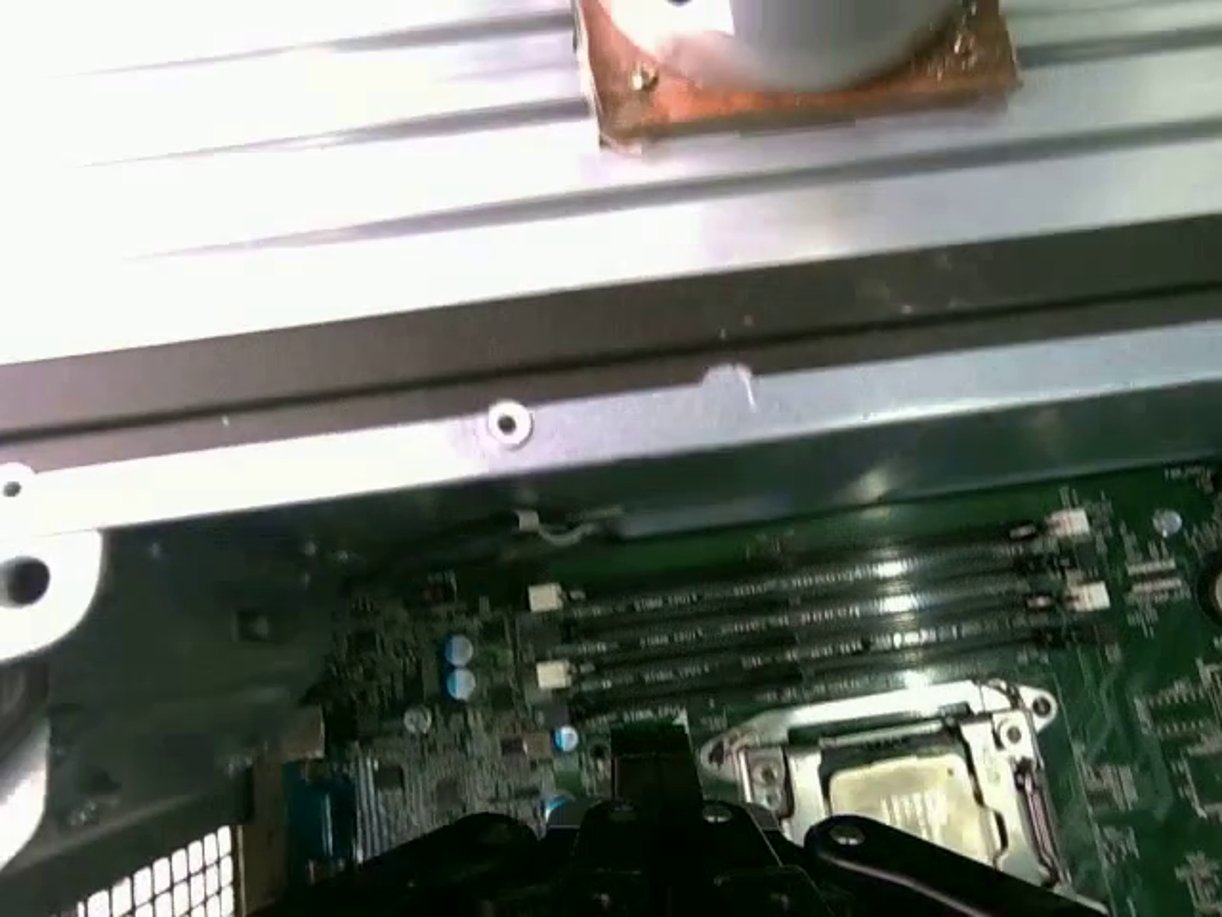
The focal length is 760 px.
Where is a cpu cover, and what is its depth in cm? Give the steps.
Location: (877, 711)
Edge pixels: (730, 729), (1047, 789)
Apparent size = √((1047 − 730)² + (789 − 729)²) = 323 px
True size ≈ 8.7 cm
Depth = focal length × true size ÷ apparent size = 760 × 8.7 ÷ 323 = 20.5 cm
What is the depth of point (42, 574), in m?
0.077
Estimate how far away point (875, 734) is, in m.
0.209
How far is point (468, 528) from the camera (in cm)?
16.7
